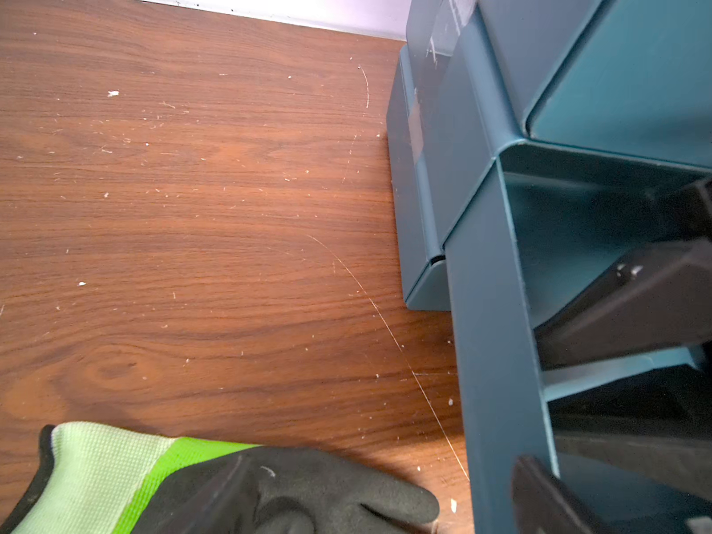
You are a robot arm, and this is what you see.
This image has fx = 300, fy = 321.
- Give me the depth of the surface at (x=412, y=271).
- 21 cm.
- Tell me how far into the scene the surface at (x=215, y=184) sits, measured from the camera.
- 27 cm.
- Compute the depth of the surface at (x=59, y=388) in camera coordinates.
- 19 cm.
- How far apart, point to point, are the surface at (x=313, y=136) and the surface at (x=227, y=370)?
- 22 cm.
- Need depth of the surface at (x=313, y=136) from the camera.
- 31 cm.
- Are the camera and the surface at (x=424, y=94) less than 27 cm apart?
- Yep.
